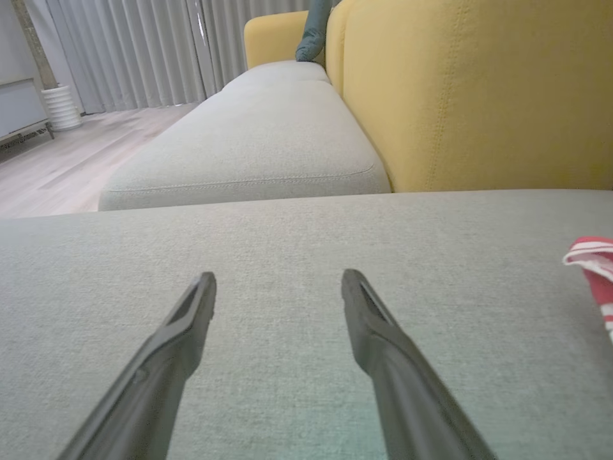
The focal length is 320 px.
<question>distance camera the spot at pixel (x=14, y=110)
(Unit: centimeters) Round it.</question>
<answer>219</answer>
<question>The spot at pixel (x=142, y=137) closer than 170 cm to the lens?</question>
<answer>no</answer>
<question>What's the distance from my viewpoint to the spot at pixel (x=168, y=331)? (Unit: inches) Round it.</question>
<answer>3</answer>
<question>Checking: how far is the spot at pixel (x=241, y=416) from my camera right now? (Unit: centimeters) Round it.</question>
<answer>14</answer>
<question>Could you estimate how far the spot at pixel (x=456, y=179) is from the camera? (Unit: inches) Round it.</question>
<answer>19</answer>
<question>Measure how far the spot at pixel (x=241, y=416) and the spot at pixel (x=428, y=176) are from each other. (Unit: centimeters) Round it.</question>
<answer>46</answer>
